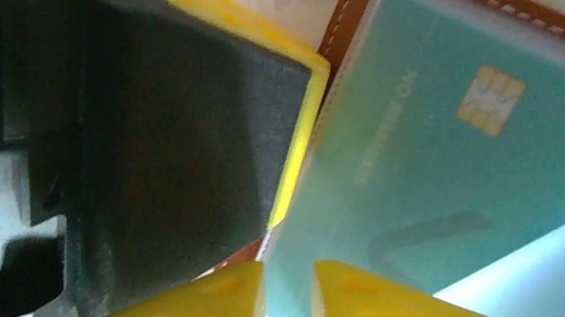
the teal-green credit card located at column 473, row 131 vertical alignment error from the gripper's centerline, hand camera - up by 0.029 m
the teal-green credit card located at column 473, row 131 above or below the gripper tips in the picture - above
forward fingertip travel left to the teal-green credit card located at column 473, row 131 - 0.009 m
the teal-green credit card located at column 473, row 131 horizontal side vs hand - right
